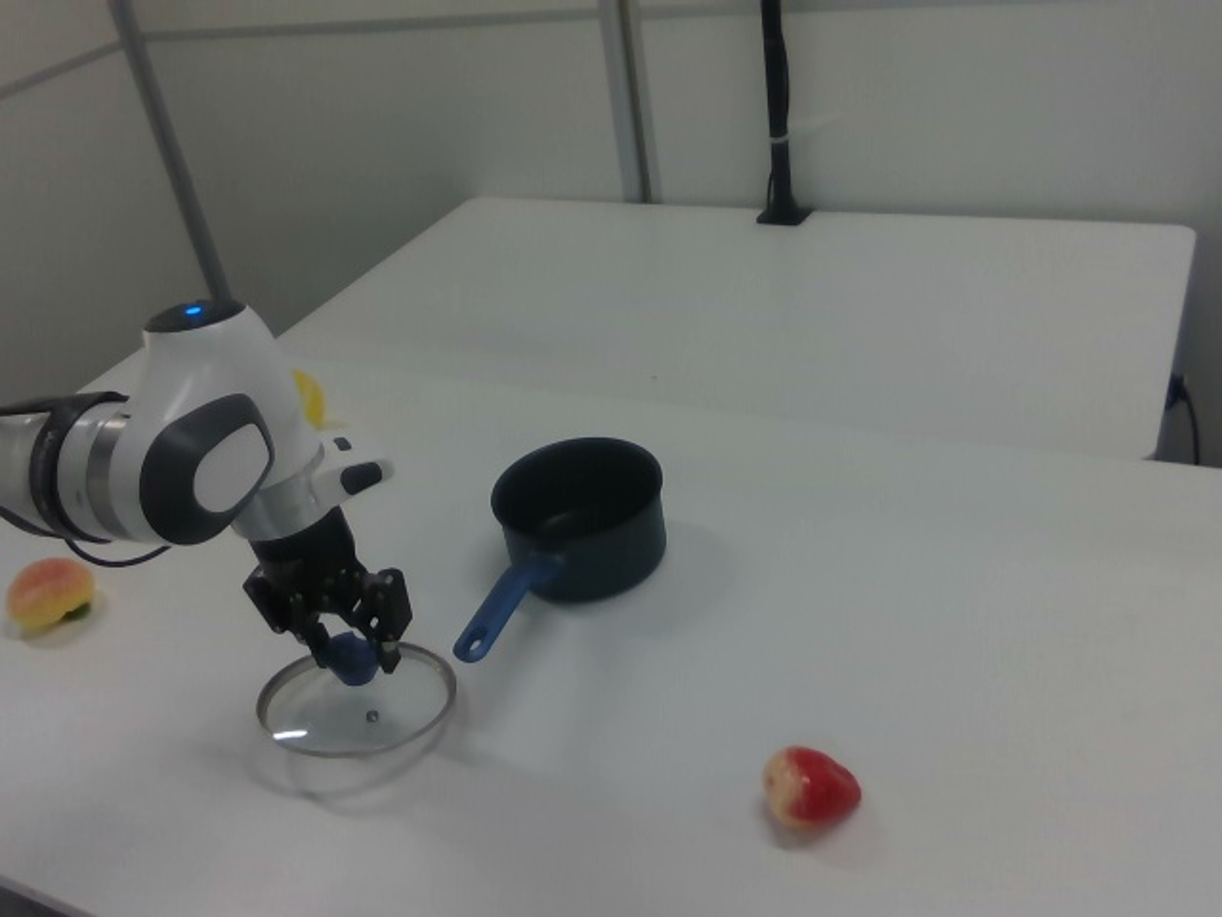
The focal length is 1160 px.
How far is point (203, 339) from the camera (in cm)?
78.4
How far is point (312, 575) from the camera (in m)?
0.910
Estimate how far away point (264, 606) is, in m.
0.982
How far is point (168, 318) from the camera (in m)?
0.803
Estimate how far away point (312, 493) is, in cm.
87.6
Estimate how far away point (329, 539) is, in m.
0.908
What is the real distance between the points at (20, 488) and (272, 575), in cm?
20.3
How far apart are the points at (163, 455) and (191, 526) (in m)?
0.052
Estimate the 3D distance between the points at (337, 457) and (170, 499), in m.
0.162
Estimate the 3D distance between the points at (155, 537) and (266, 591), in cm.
22.0
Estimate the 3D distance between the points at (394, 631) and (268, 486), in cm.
17.6
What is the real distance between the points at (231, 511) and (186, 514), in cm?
3.3
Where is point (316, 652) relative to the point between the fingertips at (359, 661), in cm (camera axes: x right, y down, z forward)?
-3.6, -1.0, -1.0
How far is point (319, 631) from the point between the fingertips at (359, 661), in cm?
4.4
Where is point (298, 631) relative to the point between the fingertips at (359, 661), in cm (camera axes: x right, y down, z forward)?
-4.7, -3.0, -2.4
